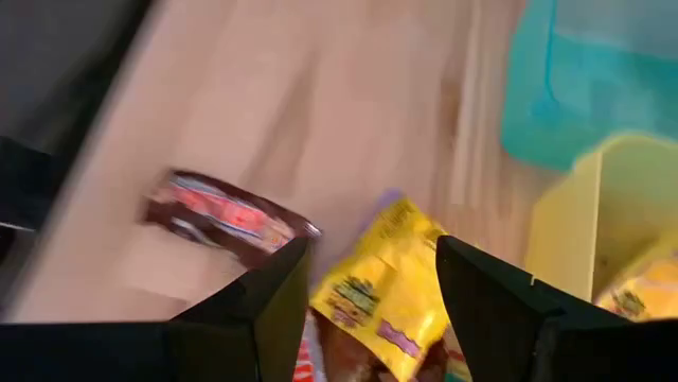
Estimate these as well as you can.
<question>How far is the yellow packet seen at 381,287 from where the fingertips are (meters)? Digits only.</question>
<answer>0.059</answer>
